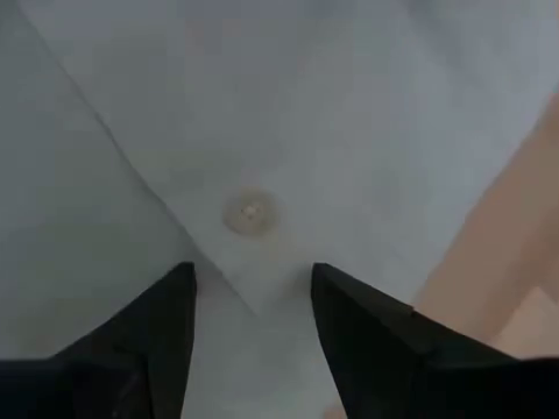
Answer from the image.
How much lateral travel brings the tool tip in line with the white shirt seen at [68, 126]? Something like 0.056 m to the left.
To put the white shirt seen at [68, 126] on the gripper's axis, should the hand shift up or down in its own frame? The gripper should go up.
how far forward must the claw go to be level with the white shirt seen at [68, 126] Roughly 0.015 m ahead of the tips.
